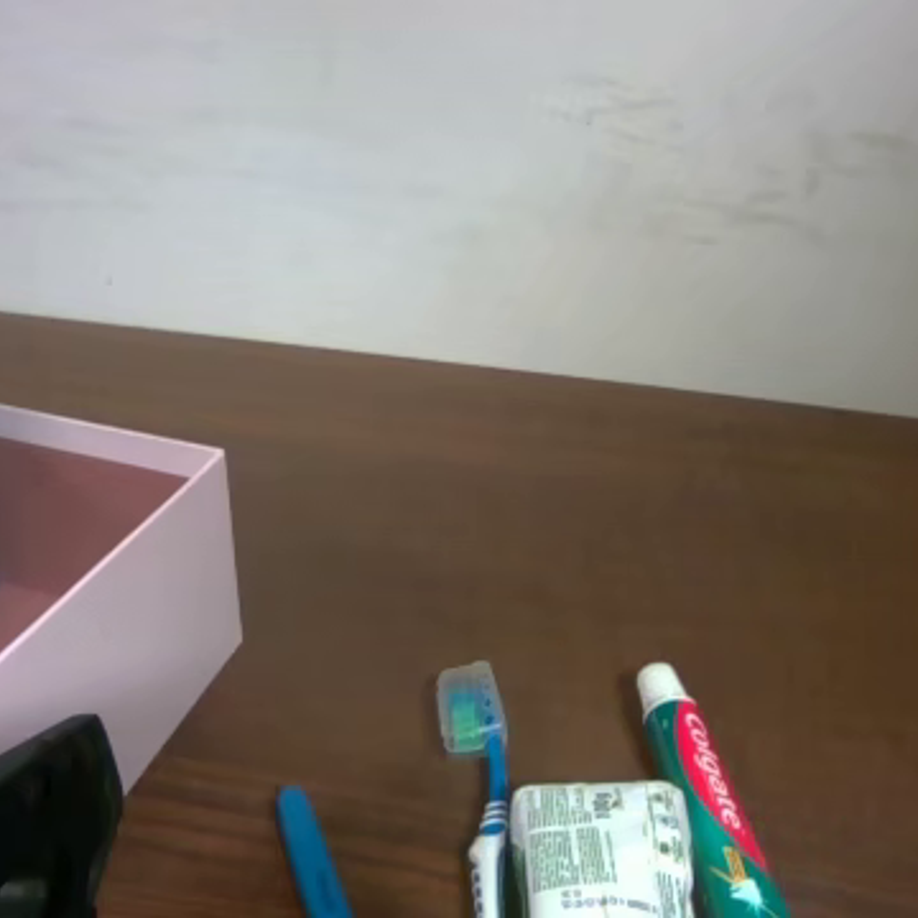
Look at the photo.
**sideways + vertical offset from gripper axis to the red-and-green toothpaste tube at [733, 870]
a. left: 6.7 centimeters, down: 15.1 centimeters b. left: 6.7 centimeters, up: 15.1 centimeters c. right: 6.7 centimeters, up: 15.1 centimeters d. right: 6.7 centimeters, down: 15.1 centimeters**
d

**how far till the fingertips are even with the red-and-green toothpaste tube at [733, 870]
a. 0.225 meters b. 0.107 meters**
b

